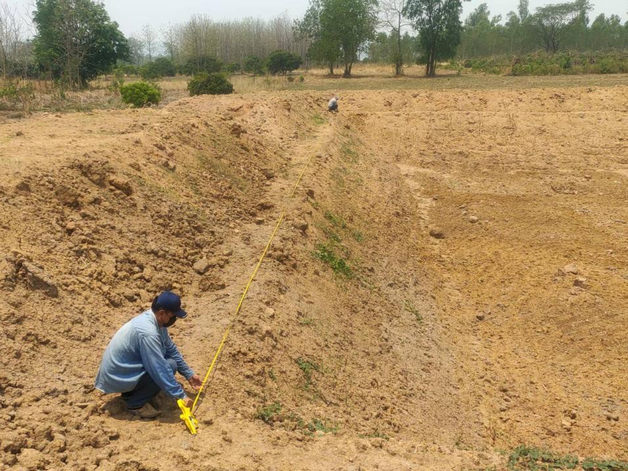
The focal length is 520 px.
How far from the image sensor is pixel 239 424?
426cm

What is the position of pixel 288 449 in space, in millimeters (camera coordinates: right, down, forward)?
(-201, 1670, 4075)

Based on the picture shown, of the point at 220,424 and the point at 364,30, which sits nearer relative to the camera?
the point at 220,424

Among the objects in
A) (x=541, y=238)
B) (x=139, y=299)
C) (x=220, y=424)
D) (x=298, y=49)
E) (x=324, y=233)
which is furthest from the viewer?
(x=298, y=49)

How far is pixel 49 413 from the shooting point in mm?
3911

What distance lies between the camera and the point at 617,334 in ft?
24.0

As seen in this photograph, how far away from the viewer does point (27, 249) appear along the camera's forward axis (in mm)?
5445

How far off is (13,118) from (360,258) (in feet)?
30.3

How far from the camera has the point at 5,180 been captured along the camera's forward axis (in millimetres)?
6142

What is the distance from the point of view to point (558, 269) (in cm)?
922

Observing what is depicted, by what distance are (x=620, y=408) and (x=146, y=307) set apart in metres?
5.58

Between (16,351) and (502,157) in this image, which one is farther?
(502,157)

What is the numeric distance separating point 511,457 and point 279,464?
2310 millimetres

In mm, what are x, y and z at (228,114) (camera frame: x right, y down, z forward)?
(-2090, -2956, 12802)

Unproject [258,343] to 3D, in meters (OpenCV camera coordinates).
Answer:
(-0.58, 1.12, 5.39)

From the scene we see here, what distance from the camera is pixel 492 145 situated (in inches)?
671

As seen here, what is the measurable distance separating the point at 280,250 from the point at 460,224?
5.84 m

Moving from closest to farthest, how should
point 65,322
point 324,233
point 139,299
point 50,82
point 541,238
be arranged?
point 65,322
point 139,299
point 324,233
point 541,238
point 50,82

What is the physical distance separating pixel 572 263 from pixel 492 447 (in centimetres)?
531

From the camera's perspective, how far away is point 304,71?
4197 cm

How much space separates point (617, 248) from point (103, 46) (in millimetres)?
23774

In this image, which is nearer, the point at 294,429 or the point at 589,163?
the point at 294,429

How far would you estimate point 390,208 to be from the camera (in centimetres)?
1189
